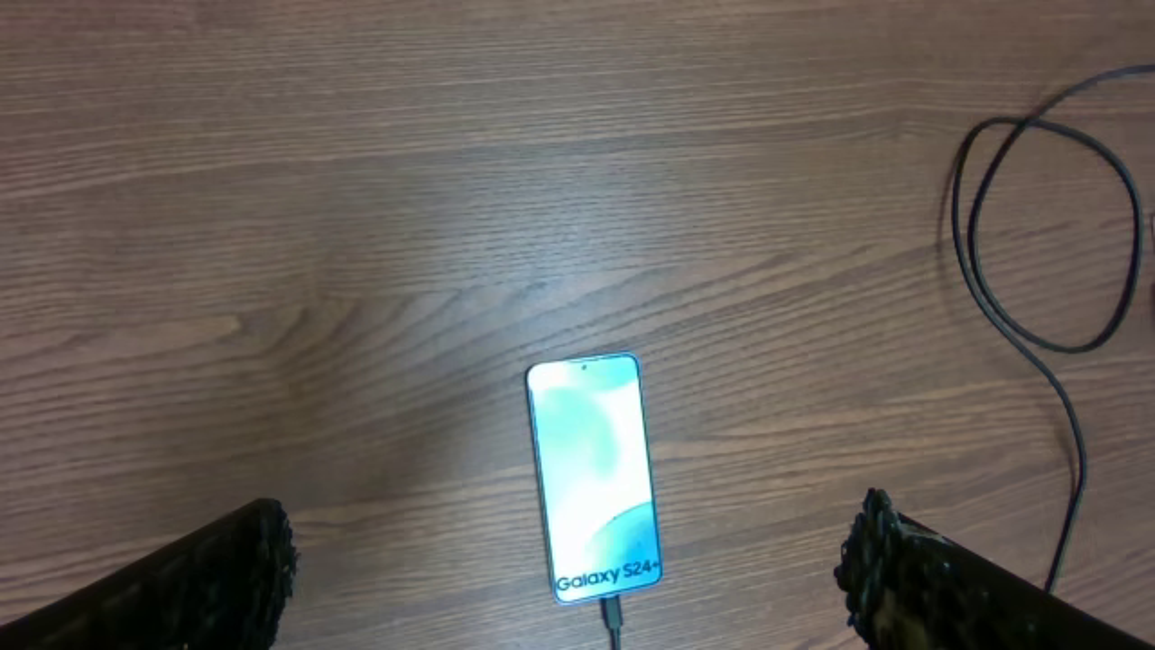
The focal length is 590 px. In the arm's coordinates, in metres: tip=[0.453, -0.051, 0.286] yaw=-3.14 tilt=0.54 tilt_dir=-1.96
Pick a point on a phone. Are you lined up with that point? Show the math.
Phone: pixel (596, 484)
Where the gripper would land: (472, 395)
Error right in the picture ≈ 0.082 m
Error up in the picture ≈ -0.059 m
Picture right, in the arm's axes = (cos(yaw), sin(yaw)) = (cos(-3.14), sin(-3.14)) = (-1.000, -0.002)
Picture up, in the arm's axes = (-sin(yaw), cos(yaw)) = (0.002, -1.000)
Move = error right · picture right + error up · picture up = 0.082 · (-1.000, -0.002) + (-0.059) · (0.002, -1.000) = (-0.082, 0.059) m
Target = tip + move = (0.453, -0.051) + (-0.082, 0.059) = (0.371, 0.008) m
Distance to move = √((-0.082)² + 0.059²) = 0.101 m
Lined up (within 0.02 m)? 0.101 ≥ 0.02, so no
